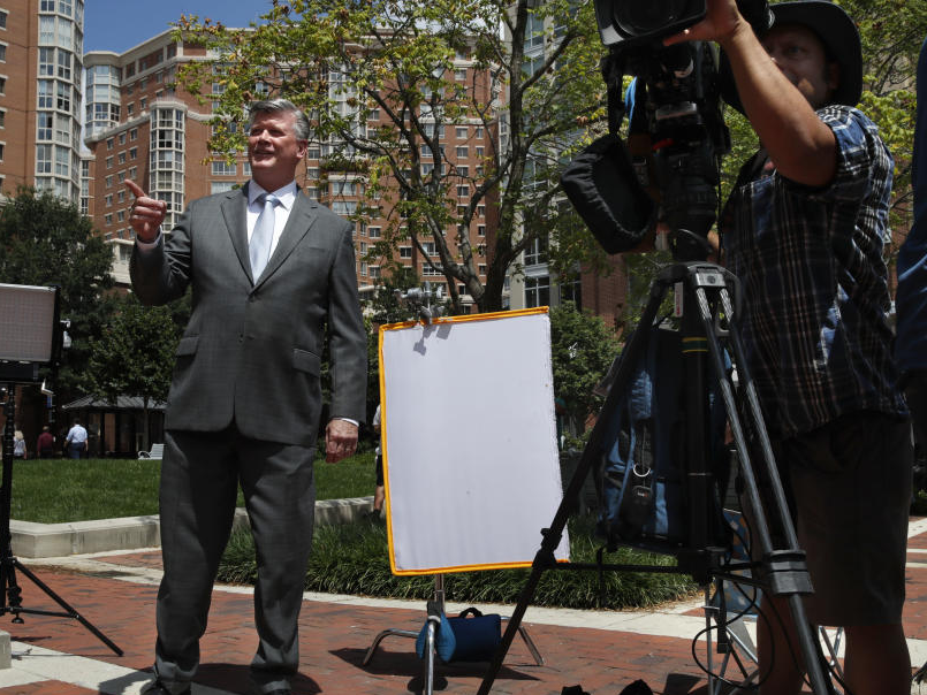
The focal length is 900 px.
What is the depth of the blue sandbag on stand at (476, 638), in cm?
409.4
